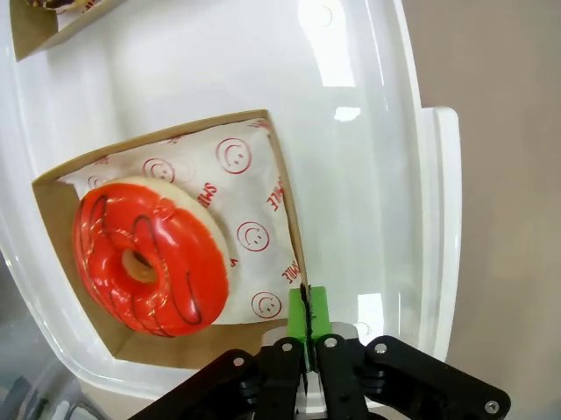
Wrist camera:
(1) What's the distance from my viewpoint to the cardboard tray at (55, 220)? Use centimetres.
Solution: 15.3 centimetres
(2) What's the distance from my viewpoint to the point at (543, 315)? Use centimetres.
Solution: 17.4 centimetres
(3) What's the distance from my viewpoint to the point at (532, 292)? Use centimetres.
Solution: 16.8 centimetres
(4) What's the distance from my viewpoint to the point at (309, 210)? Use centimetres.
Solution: 15.9 centimetres
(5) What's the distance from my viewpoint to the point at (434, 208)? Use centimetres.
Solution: 13.6 centimetres
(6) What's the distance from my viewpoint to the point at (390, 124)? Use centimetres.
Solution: 13.9 centimetres
